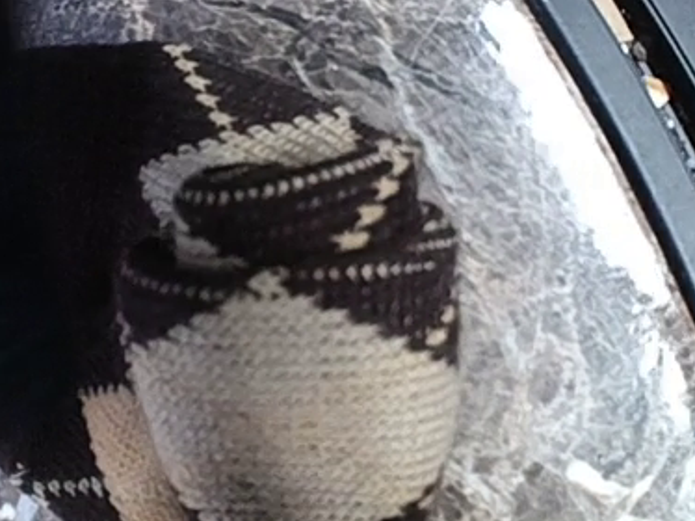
Find out if pixel (508,360) is farther than 0.04 m from the camera
yes
Give the depth of pixel (216,95) relative to the camera. A rough figure will do.
about 0.08 m
From pixel (216,95), how far is pixel (259,252)? A rough figure will do.
about 0.03 m
I need to know: is pixel (259,252) over 0.03 m from the camera?
yes
Looking at this photo, what's the depth of pixel (77,274)? A rough figure will do.
about 0.09 m
Looking at this photo, what's the depth of pixel (638,246)? A rough figure will do.
about 0.10 m
Estimate the distance from the camera to pixel (629,134). A rough figure will do.
about 0.10 m
distance camera pixel (417,56)
A rough figure will do.
about 0.10 m
